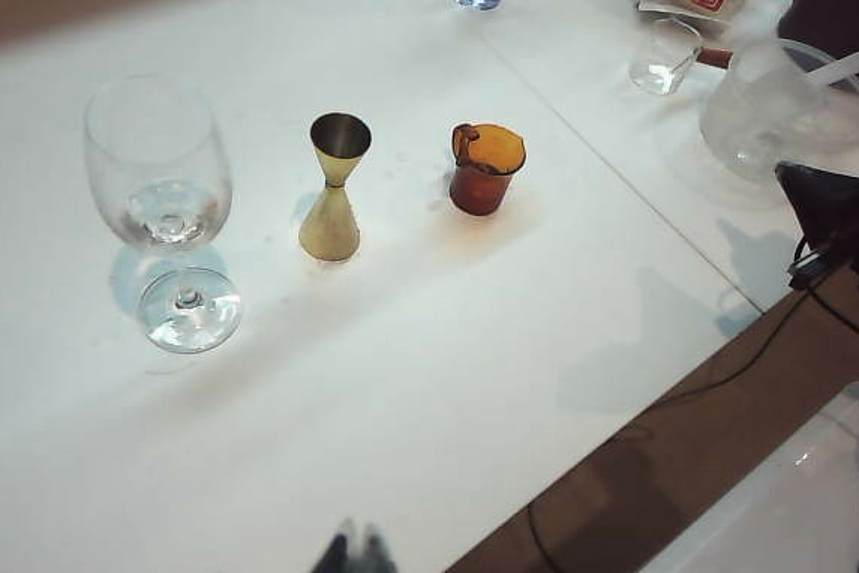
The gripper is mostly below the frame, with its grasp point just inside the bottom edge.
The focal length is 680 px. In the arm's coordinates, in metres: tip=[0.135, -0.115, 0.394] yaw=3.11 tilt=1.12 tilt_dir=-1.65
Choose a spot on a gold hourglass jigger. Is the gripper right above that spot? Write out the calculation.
Gold hourglass jigger: at (335, 189)
Where the gripper would land: below the image
Offset right in the image ≈ -0.031 m
Offset up in the image ≈ 0.337 m
Image right, in the arm's axes = (cos(yaw), sin(yaw)) = (cos(3.11), sin(3.11)) = (-1.000, 0.032)
Image up, in the arm's axes = (-sin(yaw), cos(yaw)) = (-0.032, -1.000)
Move = offset right * image right + offset up * image up = -0.031 * (-1.000, 0.032) + 0.337 * (-0.032, -1.000) = (0.020, -0.338) m
Goal = tip + move = (0.135, -0.115) + (0.020, -0.338) = (0.155, -0.453) m
Length of the move = sqrt(0.020^2 + (-0.338)^2) = 0.339 m
Lined up (within 0.02 m)? 0.339 >= 0.02, so no
